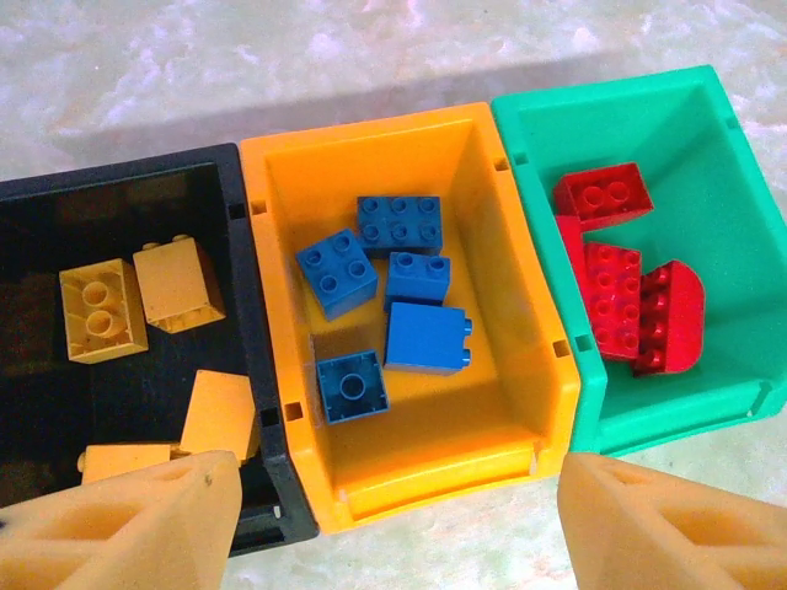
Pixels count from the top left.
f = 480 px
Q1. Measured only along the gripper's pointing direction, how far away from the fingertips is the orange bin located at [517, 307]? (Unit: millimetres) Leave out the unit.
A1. 126

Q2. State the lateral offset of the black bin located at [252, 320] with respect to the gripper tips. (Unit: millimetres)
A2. left by 61

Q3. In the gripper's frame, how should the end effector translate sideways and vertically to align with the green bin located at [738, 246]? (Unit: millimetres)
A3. right by 171 / down by 25

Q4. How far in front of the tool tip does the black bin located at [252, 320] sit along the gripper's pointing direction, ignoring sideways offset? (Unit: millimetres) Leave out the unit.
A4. 98

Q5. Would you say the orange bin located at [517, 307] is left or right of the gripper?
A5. right

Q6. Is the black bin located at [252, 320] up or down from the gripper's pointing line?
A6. down

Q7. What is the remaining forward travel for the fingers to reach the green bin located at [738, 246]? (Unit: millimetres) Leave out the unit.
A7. 159

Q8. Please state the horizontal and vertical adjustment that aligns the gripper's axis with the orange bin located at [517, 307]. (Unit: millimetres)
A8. right by 54 / down by 43

